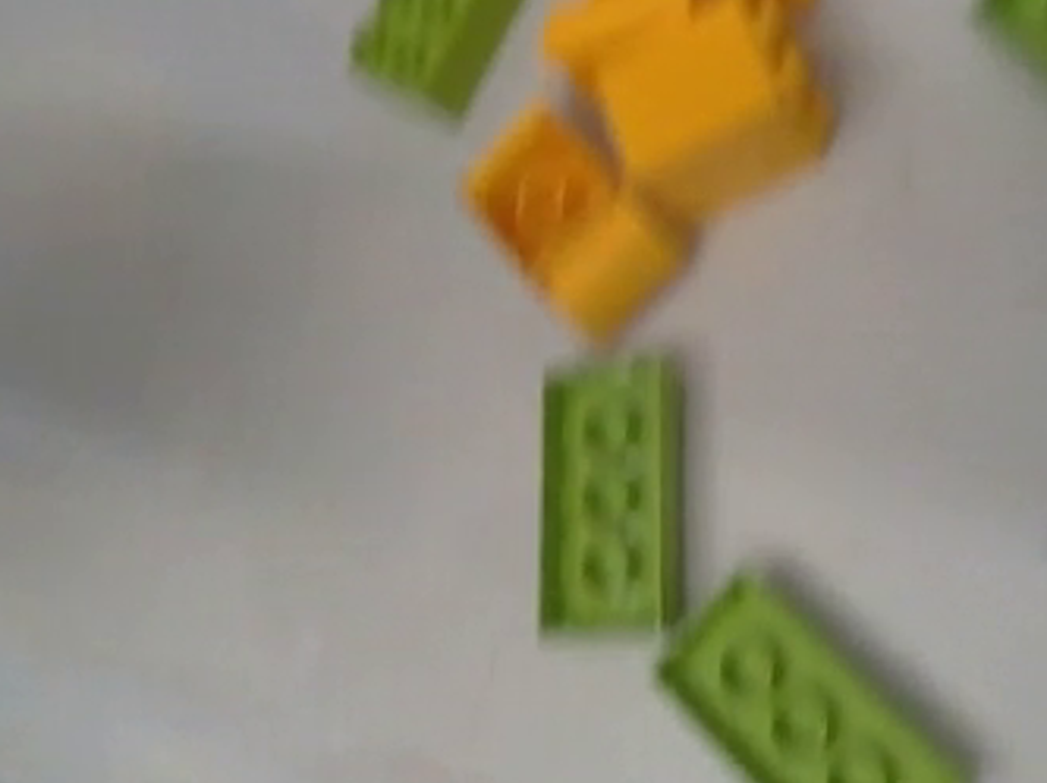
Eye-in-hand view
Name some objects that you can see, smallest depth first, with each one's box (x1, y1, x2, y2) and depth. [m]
- green toy brick: [541, 355, 682, 632], 0.287 m
- orange toy brick: [547, 192, 692, 343], 0.288 m
- orange toy brick: [465, 107, 616, 289], 0.299 m

